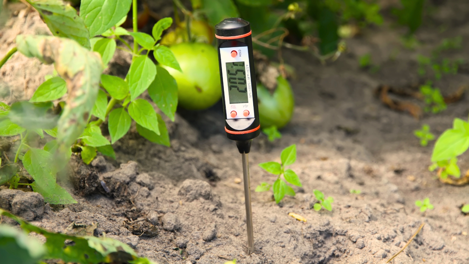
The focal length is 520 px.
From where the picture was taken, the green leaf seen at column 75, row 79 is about 0.274 m away.
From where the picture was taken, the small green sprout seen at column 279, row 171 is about 0.422 m away.
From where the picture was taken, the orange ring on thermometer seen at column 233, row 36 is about 0.326 m away.
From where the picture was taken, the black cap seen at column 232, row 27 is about 0.325 m away.
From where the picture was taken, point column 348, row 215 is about 0.423 m away.
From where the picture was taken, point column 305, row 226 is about 0.404 m away.
